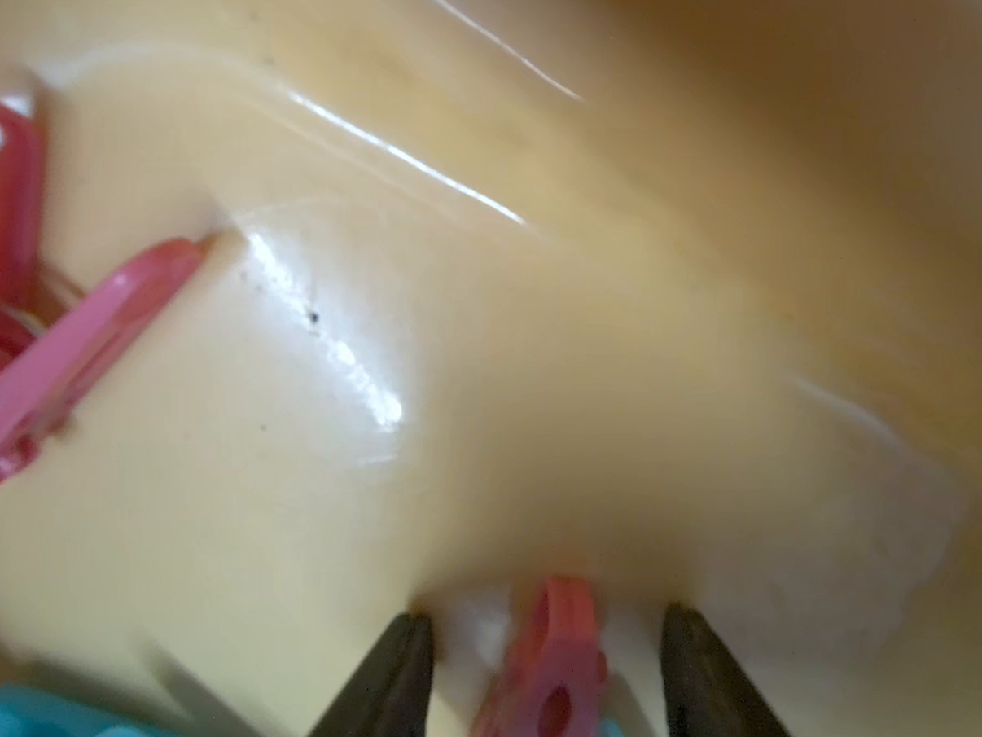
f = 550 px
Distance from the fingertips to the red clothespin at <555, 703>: 1 centimetre.
